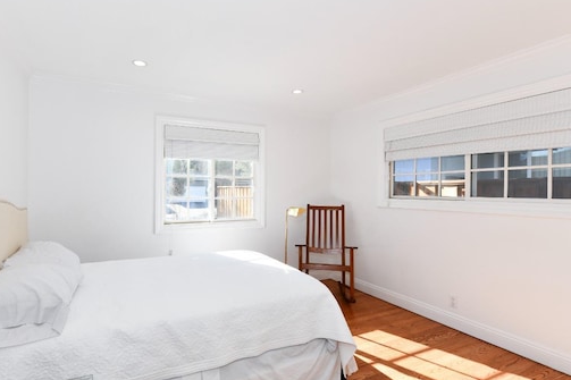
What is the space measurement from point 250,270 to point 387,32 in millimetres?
2034

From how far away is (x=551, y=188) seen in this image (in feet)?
9.07

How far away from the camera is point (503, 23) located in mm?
2365

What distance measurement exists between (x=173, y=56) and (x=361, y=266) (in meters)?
3.30

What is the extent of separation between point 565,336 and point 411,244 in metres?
1.45

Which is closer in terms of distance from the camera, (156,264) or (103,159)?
(156,264)

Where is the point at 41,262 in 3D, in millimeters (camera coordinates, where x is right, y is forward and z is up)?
(-1533, 1926, -456)

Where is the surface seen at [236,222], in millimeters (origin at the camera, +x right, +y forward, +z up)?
(-653, 4262, -440)

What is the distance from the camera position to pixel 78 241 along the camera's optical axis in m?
3.25

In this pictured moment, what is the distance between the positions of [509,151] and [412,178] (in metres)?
1.05

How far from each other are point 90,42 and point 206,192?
2.06m

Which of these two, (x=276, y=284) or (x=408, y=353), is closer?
(x=276, y=284)

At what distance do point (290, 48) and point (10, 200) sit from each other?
261cm

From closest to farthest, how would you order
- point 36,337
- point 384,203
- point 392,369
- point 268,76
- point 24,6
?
point 36,337 < point 24,6 < point 392,369 < point 268,76 < point 384,203

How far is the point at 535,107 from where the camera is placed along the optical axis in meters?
2.77

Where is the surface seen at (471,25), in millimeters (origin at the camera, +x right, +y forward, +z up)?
(1245, 2378, 1103)

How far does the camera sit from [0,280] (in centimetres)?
146

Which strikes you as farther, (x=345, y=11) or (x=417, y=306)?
(x=417, y=306)

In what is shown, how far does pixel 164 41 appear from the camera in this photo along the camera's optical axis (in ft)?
8.18

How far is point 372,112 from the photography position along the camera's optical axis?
426 centimetres

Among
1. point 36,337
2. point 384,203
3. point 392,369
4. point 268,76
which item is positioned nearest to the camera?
point 36,337

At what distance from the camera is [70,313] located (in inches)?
64.9

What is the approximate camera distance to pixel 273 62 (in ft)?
9.64
